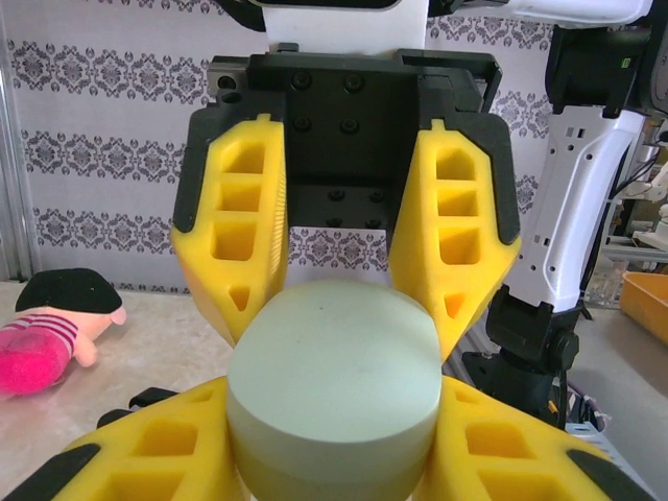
Operator: Is the distance from the camera to the spot at (407, 270) greater than the distance to the spot at (95, 308)? (Y/N)
Robot: N
Operator: Could you work out the distance between the spot at (545, 296) and the spot at (95, 308)?
Robot: about 519 mm
Operator: Which one's further back, the spot at (90, 129) or the spot at (119, 467)?
Robot: the spot at (90, 129)
Operator: From where this photo was taken, how far away is the spot at (199, 151)?
Robot: about 112 mm
Operator: What's the depth of the spot at (545, 296) in this frame?
Robot: about 407 mm
Operator: Range to the spot at (427, 70)?
Robot: about 131 mm
